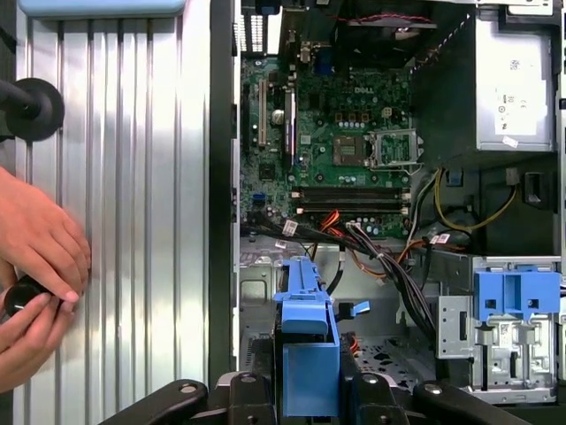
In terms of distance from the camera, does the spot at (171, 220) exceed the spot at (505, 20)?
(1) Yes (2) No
1
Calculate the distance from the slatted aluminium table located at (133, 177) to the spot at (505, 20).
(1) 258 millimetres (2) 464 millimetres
2
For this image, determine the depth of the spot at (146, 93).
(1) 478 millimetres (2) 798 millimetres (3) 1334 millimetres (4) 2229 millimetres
1
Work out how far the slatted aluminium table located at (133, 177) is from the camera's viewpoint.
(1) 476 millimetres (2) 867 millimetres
1
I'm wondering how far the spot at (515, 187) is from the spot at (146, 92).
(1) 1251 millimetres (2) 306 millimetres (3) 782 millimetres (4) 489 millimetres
4
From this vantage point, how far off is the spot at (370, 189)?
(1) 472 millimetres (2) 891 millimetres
1
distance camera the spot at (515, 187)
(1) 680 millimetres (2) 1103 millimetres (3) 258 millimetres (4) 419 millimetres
4
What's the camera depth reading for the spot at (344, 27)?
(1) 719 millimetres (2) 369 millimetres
2
